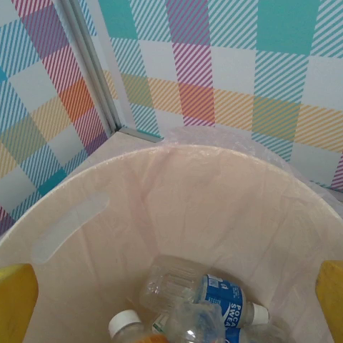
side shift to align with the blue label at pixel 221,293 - 5.8 centimeters right.
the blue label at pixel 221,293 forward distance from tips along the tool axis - 17.1 centimeters.
